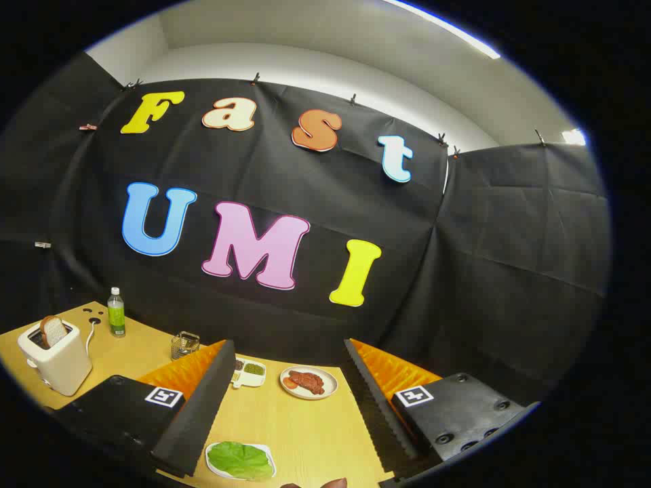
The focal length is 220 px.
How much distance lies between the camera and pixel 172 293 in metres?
0.67

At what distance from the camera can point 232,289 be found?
72.4 cm

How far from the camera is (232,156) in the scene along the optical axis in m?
0.73

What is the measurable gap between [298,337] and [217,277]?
404 millimetres

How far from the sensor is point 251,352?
732mm

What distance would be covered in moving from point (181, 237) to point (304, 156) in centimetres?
58.6

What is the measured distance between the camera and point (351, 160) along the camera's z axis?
856mm

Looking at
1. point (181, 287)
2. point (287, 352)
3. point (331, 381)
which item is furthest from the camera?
point (287, 352)

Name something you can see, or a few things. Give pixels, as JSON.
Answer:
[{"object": "greens", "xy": [239, 458]}]

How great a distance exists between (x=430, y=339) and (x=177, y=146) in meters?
1.40

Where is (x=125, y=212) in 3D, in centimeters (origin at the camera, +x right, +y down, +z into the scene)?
(-78.8, -16.1, 61.7)

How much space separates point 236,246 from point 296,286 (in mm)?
270

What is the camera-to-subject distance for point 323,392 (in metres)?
0.52

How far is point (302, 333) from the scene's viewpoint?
78.9 centimetres

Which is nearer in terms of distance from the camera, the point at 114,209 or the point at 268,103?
the point at 114,209

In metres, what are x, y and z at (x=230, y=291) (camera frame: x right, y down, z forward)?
(-0.336, 0.196, 0.723)

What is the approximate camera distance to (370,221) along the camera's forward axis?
0.87 meters

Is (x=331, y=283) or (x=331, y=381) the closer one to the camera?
(x=331, y=381)
